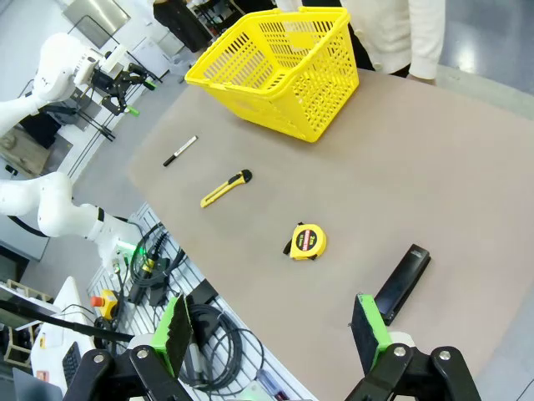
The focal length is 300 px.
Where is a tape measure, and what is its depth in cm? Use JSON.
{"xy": [306, 244], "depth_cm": 49.7}
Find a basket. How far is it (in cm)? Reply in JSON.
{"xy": [253, 70], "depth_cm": 75.7}
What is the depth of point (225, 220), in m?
0.65
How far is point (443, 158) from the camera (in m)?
0.46
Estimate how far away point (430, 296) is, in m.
0.38
